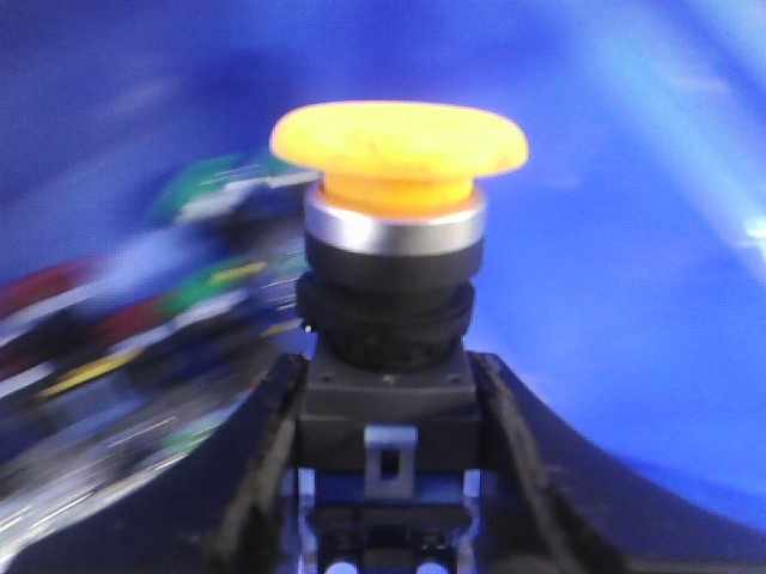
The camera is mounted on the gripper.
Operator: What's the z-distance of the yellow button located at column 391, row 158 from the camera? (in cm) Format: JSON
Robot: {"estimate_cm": 9.0}
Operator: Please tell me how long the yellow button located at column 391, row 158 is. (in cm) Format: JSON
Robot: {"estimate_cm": 4.1}
